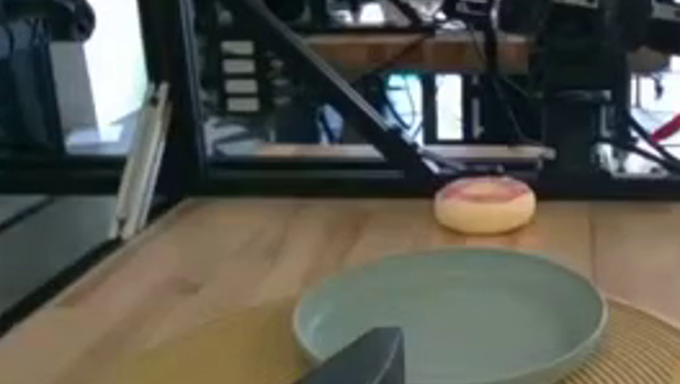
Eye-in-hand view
Operator: Compared with the surface at (x=382, y=122), is the surface at (x=289, y=367) farther from the camera? (Y/N)
Robot: N
Operator: Would you say the surface at (x=405, y=171) or the surface at (x=531, y=341) is farther from the camera?
Robot: the surface at (x=405, y=171)
Operator: how far apart the surface at (x=531, y=341) and the surface at (x=114, y=351)
A rough figure will do.
Robot: 247mm
Operator: The surface at (x=114, y=351) — depth? A rough figure will do.
Robot: 527mm
Operator: What is the distance between the camera and the surface at (x=114, y=336)? A rough figure will do.
Robot: 546mm
Operator: Find the distance between the surface at (x=405, y=171) and the surface at (x=382, y=122). A rough figure will do.
Robot: 48mm
Operator: I'm wondering how far the surface at (x=655, y=21) is from the surface at (x=114, y=336). A rough figure will do.
Robot: 408mm
